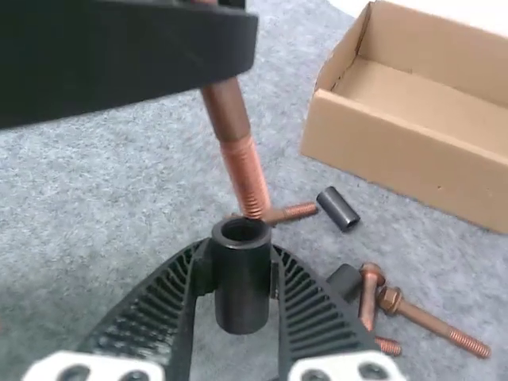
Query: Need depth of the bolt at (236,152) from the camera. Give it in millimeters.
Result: 117 mm
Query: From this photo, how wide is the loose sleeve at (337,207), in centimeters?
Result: 1.8 cm
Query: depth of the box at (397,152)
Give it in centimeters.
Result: 26.8 cm
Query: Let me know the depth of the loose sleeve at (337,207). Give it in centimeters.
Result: 27.6 cm
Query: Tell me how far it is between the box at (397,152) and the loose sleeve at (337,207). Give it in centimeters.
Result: 6.0 cm
